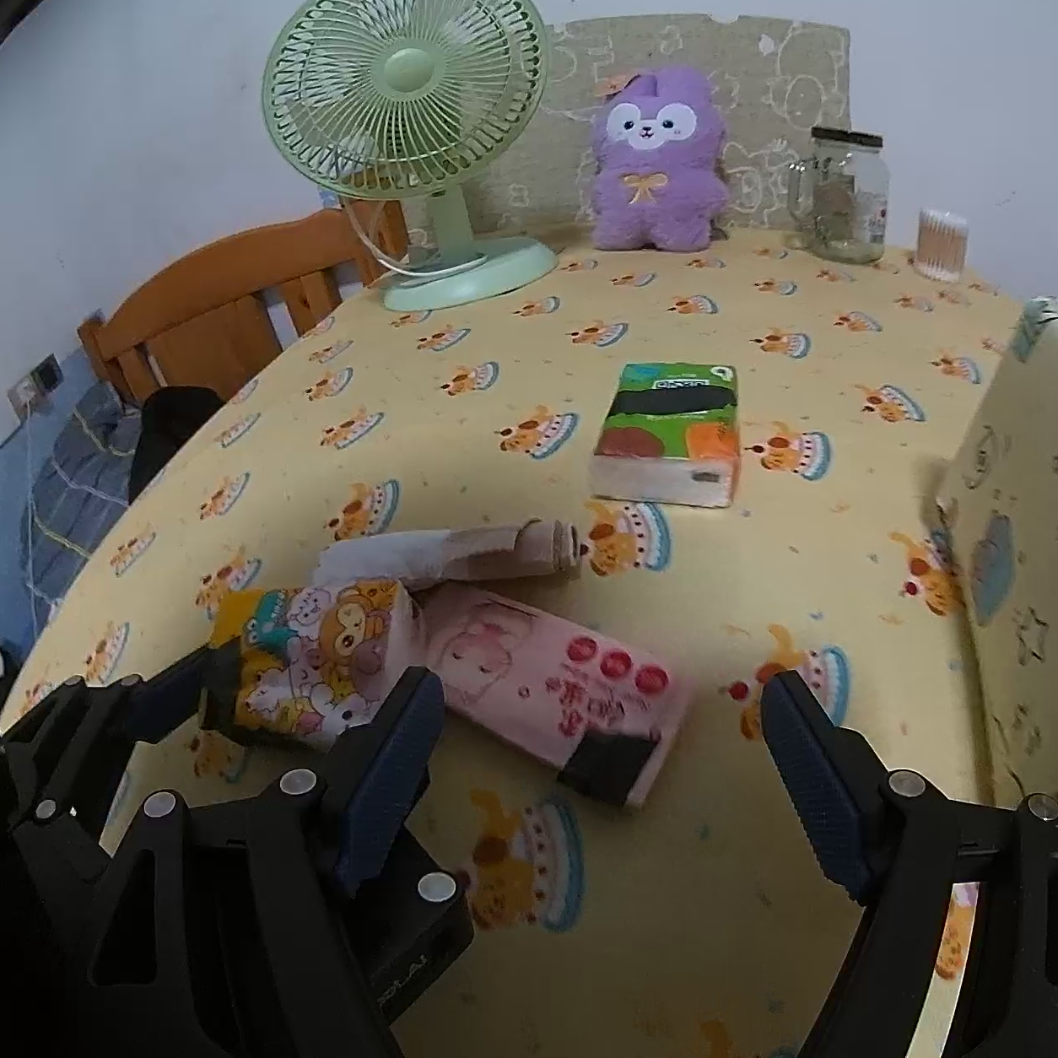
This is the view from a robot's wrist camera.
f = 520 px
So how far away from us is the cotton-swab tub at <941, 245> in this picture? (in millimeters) 372 mm
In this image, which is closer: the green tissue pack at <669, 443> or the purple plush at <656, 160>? the green tissue pack
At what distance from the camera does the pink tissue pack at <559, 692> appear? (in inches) 5.4 in
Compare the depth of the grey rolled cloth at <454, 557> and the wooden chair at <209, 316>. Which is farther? the wooden chair
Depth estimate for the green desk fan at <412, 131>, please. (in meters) 0.268 m
